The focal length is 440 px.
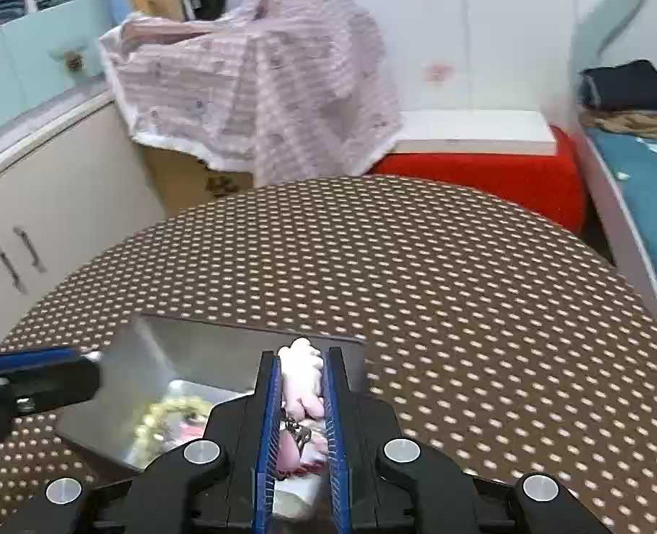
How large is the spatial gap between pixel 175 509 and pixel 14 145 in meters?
1.091

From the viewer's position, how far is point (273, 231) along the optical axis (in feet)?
1.425

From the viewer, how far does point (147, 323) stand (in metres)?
0.255

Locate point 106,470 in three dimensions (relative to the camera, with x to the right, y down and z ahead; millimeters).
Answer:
(-106, 100, 181)

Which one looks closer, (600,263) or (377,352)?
(377,352)

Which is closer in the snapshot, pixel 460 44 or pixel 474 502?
pixel 474 502

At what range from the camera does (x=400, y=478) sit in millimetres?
72

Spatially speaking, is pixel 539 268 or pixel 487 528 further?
pixel 539 268

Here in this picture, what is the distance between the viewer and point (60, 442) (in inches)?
10.15

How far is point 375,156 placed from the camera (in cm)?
135.1

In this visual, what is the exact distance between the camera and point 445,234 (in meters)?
0.385

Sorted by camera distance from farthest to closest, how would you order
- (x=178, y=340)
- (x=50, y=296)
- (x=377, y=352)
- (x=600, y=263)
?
(x=50, y=296), (x=600, y=263), (x=377, y=352), (x=178, y=340)

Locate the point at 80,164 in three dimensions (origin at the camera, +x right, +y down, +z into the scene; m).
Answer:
(-0.601, -0.251, 0.946)

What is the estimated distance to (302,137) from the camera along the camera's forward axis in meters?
0.996

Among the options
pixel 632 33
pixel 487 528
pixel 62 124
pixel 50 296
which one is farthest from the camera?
pixel 632 33

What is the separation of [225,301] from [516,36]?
1.470 m

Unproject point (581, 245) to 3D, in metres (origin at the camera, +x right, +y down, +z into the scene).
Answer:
(0.218, -0.017, 0.339)

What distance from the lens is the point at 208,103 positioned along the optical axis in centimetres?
95.7

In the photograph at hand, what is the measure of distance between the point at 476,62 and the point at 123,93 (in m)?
1.177

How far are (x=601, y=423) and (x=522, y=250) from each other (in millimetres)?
172

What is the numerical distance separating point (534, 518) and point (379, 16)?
64.95 inches

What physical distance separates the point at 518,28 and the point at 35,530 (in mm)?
1674

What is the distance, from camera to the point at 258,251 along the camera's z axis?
1.352 feet
